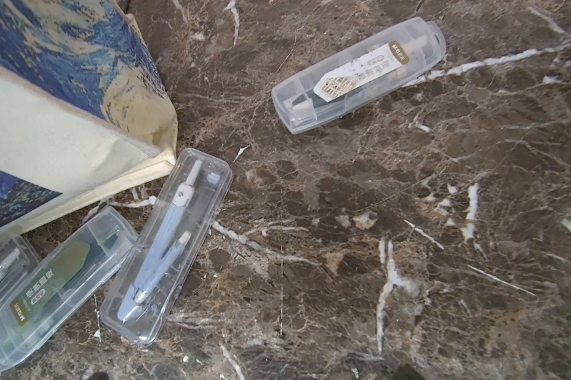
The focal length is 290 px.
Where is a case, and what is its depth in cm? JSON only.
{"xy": [143, 292], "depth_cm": 21.0}
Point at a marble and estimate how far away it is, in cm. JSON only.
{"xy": [441, 233], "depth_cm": 19.7}
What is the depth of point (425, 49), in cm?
21.8
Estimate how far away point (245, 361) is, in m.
0.198
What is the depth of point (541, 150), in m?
0.200
